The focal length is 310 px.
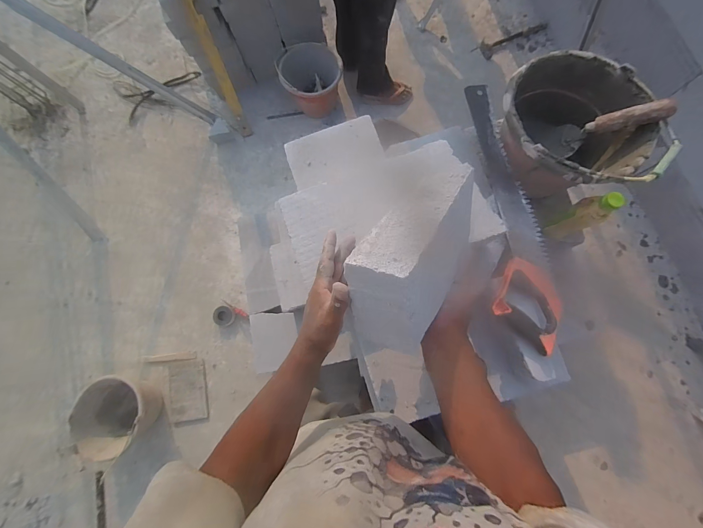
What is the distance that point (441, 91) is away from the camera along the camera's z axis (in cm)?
152.2

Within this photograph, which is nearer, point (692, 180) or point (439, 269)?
point (439, 269)

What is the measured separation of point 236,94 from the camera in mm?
1417

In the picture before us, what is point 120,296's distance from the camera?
1.378 metres

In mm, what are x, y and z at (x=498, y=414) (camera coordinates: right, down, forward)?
(166, 169, 344)

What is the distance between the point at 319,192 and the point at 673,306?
1605mm

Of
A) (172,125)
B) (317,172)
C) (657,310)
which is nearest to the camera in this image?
(317,172)

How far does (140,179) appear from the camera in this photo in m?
1.468

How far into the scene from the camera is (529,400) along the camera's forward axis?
48.84 inches

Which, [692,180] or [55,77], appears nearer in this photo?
[692,180]

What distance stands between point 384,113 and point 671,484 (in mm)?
1905

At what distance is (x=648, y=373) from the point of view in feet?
4.041

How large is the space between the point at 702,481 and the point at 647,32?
5.589ft

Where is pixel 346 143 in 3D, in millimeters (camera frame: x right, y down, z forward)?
(-12, -259, 658)

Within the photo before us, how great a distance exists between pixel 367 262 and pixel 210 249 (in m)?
1.295

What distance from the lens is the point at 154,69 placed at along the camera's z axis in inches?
62.96

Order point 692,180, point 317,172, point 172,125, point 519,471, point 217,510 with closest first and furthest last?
point 217,510 < point 519,471 < point 317,172 < point 692,180 < point 172,125

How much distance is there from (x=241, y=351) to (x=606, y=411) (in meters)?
1.521

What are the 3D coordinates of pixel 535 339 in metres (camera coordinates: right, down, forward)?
(0.322, 0.133, 0.535)

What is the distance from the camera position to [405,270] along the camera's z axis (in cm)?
28.4

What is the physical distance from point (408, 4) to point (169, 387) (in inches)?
86.12

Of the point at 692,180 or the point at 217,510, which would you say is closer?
the point at 217,510

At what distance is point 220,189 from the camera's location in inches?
56.71
